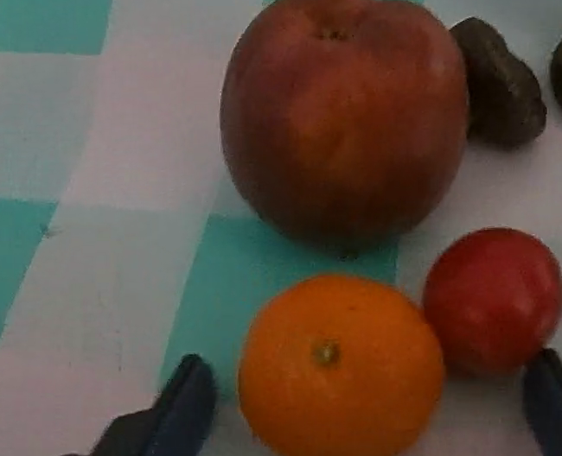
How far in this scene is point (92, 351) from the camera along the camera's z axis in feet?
0.44

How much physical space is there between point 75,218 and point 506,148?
0.14 metres

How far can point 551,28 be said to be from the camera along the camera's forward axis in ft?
0.56

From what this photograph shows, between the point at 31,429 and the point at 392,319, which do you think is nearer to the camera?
the point at 392,319

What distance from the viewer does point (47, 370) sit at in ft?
0.44

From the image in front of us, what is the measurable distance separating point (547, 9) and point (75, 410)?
8.01 inches

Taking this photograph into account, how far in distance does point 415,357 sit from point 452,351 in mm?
13

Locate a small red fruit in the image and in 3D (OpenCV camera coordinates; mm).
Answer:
(495, 300), at (41, 14, 96)

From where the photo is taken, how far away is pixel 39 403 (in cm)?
12.7

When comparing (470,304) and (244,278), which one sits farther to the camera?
(244,278)

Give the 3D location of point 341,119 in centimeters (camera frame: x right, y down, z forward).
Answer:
(1.2, -2.3, 10.9)

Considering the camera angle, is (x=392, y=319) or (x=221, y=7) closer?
(x=392, y=319)

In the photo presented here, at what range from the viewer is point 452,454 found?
0.11 meters

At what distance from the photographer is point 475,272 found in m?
0.10

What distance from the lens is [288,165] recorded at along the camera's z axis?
11.3 centimetres

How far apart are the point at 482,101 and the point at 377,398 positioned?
0.312ft

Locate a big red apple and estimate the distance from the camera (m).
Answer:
(342,110), 0.109 m

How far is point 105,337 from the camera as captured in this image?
0.14 meters

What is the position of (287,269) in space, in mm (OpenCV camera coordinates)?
(2, 11, 140)
